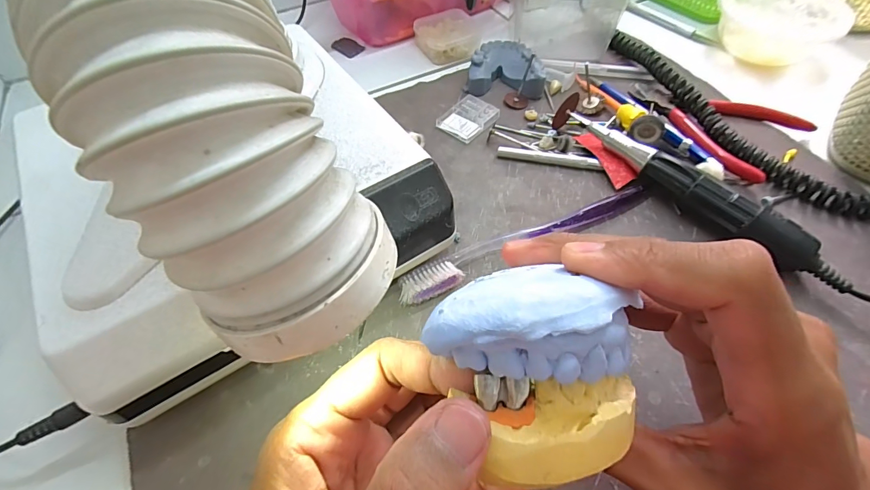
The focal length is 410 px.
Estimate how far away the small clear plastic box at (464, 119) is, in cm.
34.0
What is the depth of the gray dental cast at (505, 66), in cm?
36.4
